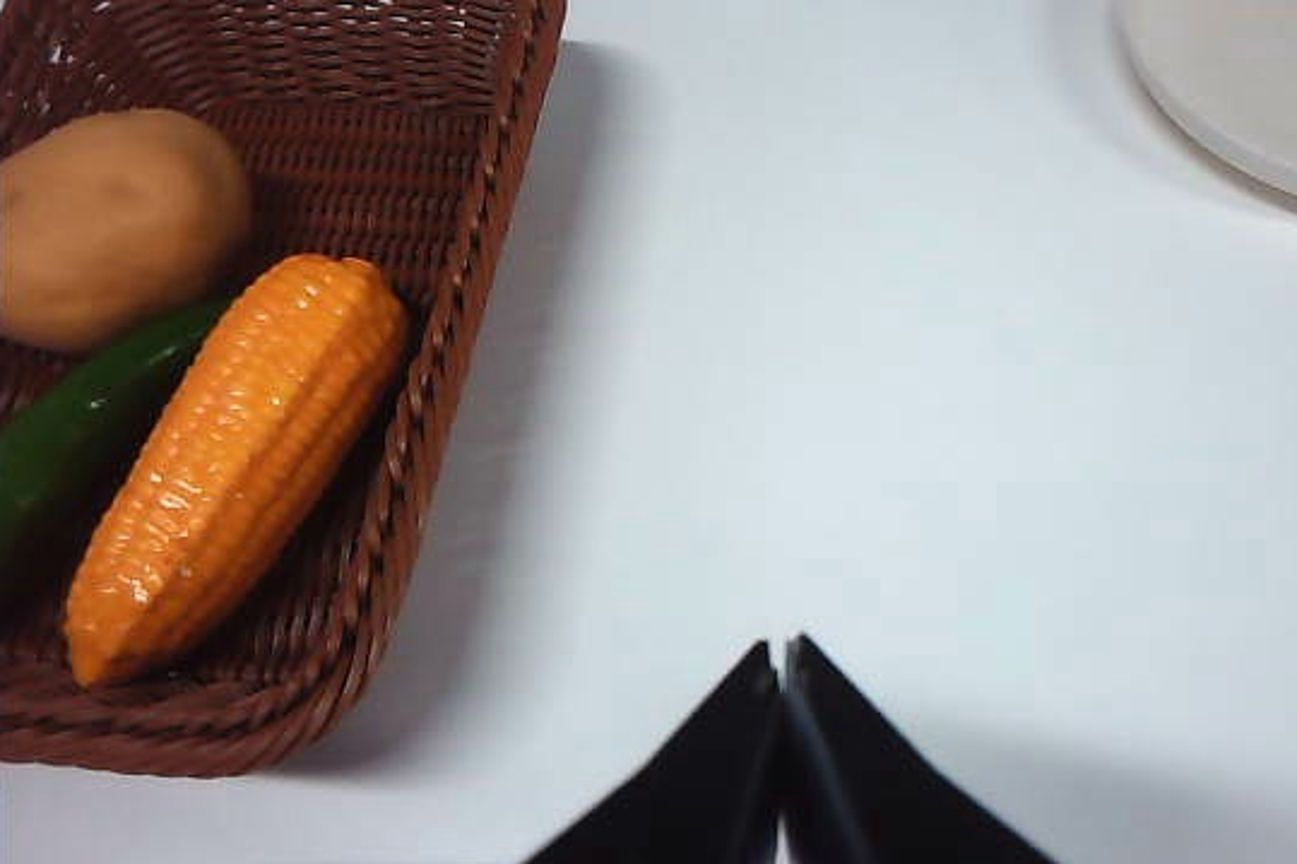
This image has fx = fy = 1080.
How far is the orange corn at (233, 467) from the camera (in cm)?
28.3
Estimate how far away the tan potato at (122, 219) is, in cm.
33.5
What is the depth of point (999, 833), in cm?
8.7
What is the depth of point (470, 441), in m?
0.355
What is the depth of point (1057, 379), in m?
0.360
